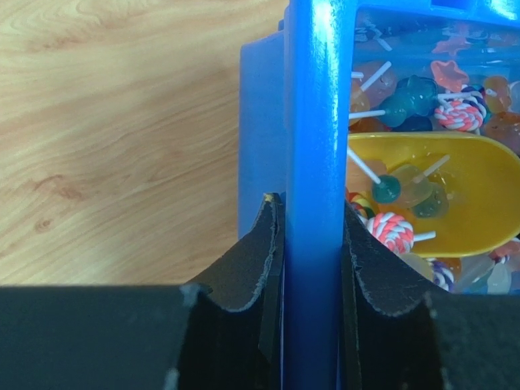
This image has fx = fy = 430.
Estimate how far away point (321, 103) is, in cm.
10.0
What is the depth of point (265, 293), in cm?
7.2
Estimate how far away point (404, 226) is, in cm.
20.0
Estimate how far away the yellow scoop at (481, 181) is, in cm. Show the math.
Physical span ≈ 5.5 cm
Endpoints: (481, 137), (483, 252)
Apparent span = √((483 - 481)² + (252 - 137)²) = 115 px
Depth = focal length × physical span / apparent span = 430 × 5.5 / 115 = 20.6 cm
